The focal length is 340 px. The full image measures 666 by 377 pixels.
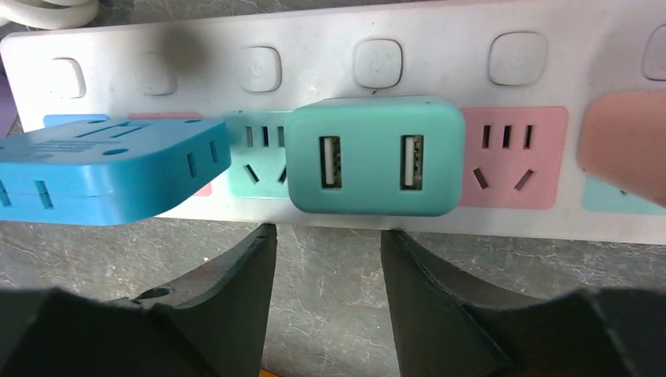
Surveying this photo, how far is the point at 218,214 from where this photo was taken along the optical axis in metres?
0.140

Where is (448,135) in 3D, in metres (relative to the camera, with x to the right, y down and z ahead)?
(0.025, -0.011, 0.071)

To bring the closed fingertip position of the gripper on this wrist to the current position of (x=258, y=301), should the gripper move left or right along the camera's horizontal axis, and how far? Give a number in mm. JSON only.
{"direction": "left", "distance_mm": 23}

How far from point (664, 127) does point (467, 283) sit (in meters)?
0.057

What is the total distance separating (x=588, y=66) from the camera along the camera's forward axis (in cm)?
9.9

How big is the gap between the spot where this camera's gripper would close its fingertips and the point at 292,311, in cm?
6.3

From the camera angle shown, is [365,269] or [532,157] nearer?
[532,157]

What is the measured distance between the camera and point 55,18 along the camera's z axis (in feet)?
0.429

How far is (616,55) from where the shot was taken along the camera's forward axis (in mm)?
97

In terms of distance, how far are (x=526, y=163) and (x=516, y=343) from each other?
7.9 centimetres

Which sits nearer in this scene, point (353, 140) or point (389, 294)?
point (353, 140)

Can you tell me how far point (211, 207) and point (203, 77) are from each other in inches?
2.01

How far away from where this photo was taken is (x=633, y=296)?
0.034m

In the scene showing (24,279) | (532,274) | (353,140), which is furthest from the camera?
(24,279)

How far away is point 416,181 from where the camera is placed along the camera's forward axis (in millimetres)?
77

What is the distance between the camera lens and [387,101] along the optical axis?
0.081 meters

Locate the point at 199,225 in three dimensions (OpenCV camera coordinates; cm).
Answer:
(-7.0, 1.9, 17.9)

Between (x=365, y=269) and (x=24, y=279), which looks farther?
(x=24, y=279)

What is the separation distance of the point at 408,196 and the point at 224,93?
0.083 m

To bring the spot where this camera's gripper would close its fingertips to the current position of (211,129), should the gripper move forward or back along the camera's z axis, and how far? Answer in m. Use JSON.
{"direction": "back", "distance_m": 0.040}

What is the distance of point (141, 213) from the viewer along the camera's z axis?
0.083 m

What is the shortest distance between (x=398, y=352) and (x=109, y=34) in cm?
15.5

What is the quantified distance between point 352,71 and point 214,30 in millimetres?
51

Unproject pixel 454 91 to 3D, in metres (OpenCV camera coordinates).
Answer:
(0.039, -0.031, 0.108)

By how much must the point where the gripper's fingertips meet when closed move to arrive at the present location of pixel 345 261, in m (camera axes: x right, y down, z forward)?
(0.008, 0.019, 0.019)

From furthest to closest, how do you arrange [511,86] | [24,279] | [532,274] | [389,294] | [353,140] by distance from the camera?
1. [24,279]
2. [532,274]
3. [389,294]
4. [511,86]
5. [353,140]

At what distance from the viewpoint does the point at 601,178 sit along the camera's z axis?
0.100 metres
